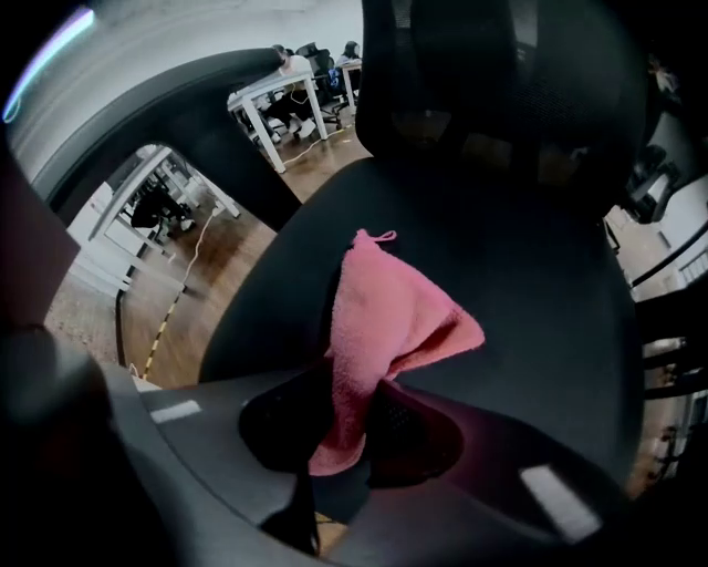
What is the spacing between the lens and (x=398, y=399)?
0.07 m

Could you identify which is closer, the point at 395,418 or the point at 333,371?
the point at 395,418

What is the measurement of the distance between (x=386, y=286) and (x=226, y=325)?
5.73 inches

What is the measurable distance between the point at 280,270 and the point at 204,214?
1928mm

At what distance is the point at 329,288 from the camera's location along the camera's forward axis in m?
0.13

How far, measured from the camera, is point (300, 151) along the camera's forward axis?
141.7cm

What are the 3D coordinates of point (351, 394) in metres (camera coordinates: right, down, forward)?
(-0.002, 0.068, 0.088)

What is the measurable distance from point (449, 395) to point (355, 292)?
89 millimetres

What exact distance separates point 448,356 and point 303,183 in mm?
1368

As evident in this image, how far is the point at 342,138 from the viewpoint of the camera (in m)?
1.41

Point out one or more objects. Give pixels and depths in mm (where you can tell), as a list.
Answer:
- cloth (383, 316): 97 mm
- seat (530, 277)

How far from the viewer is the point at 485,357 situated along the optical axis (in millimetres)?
89

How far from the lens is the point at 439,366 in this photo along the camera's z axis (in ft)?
0.35

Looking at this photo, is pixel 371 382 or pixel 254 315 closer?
pixel 371 382

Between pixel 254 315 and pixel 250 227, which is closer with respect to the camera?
pixel 254 315

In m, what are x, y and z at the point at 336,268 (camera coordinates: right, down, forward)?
(-0.015, -0.010, 0.142)

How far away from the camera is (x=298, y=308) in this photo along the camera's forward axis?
129 millimetres

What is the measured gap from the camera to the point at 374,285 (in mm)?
102
